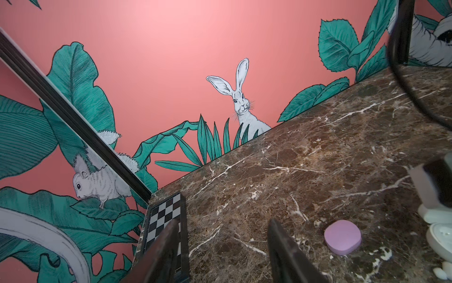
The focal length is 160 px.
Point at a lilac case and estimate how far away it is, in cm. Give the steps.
Pixel: (342, 233)
Edges: (328, 246), (357, 227)
Size in pixels = sqrt((357 - 328)**2 + (246 - 227)**2) = 35 px
True size ~ 6.1 cm
Distance = focal length * true size / size in pixels = 160 * 6.1 / 35 = 27.9 cm
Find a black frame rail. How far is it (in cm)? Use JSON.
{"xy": [71, 119], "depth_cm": 52.8}
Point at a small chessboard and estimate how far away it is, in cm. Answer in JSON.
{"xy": [170, 209], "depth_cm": 50.6}
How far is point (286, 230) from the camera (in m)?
0.35
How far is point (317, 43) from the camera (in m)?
0.59
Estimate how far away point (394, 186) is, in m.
0.32
